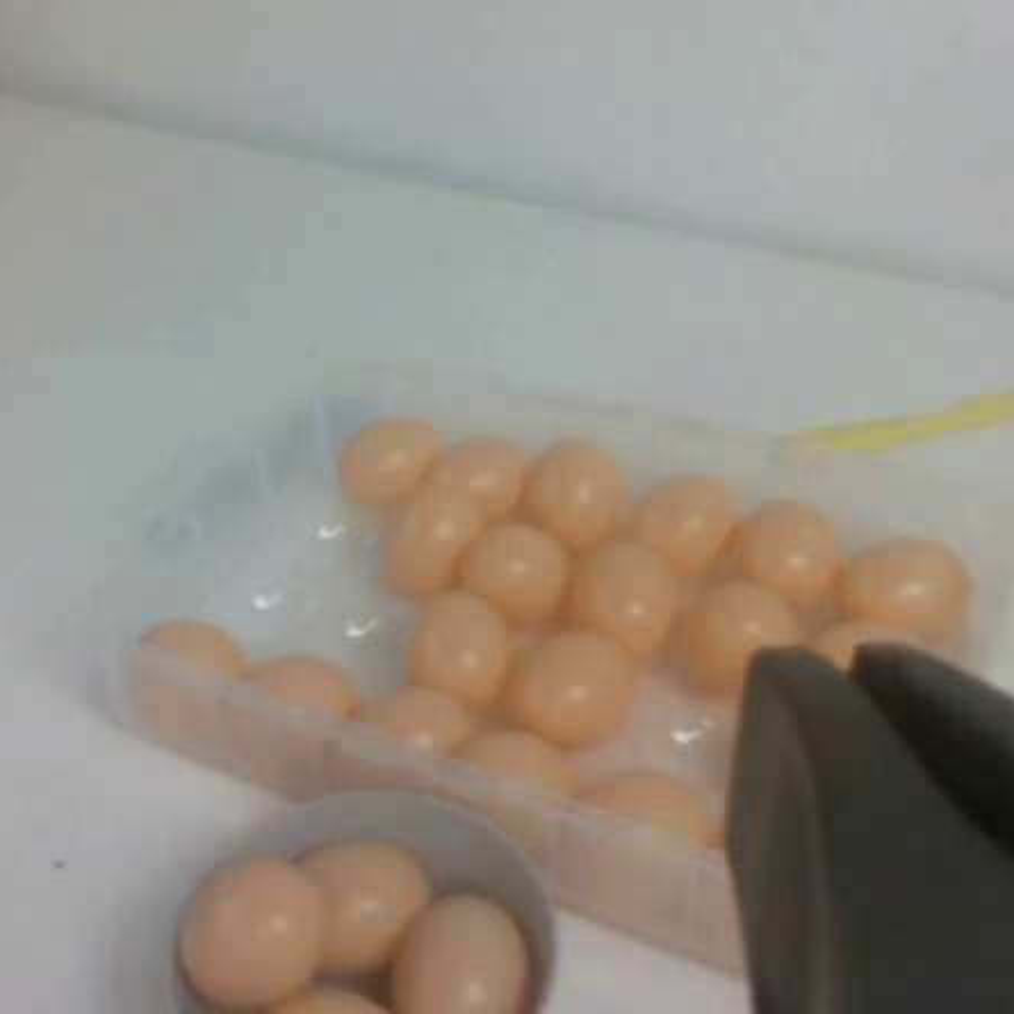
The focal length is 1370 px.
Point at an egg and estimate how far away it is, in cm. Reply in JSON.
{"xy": [256, 923], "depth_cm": 41.3}
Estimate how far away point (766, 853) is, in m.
0.094
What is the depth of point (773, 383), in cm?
67.5
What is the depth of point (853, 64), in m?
0.681
